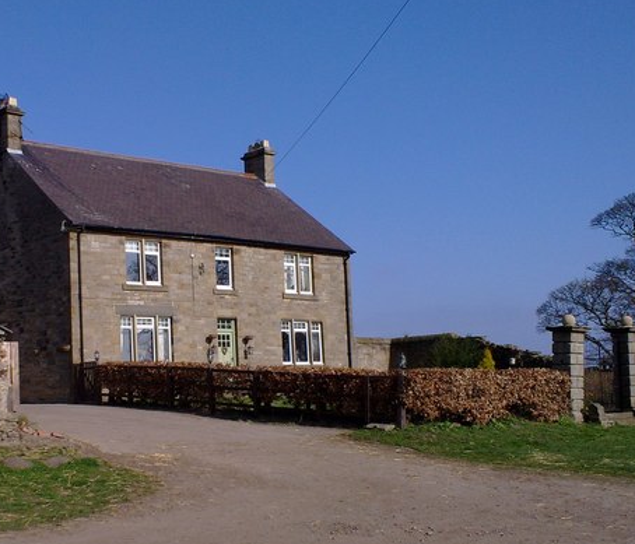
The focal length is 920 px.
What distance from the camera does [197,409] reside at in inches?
919

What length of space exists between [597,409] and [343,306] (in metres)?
16.9

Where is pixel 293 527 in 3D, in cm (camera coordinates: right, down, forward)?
(-27, 283, 1007)

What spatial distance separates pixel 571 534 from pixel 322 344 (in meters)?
27.2

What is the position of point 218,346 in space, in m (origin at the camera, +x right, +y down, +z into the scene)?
(-3.59, 2.71, 33.48)

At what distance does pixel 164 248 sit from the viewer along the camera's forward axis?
32.3 m

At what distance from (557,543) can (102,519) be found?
5070 millimetres

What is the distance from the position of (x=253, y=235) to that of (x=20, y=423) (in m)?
19.1

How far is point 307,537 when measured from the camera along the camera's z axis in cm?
955

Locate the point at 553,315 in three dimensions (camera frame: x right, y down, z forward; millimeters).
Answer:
(10795, 1988, 41784)

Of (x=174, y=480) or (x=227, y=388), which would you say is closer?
(x=174, y=480)

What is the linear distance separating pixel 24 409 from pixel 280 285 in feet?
42.8

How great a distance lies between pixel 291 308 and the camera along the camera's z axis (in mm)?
35844

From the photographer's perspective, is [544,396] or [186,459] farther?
[544,396]

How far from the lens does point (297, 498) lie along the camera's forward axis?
471 inches

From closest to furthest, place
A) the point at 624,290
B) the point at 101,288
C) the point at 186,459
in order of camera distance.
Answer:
the point at 186,459
the point at 101,288
the point at 624,290

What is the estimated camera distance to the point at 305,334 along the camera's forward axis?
3636 centimetres

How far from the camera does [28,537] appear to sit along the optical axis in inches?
375

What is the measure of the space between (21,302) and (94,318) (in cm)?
369

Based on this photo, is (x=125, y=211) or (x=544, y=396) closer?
(x=544, y=396)

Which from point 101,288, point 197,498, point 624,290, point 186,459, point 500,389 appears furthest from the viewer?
point 624,290

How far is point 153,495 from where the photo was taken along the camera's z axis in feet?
39.4

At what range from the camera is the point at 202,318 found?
1298 inches
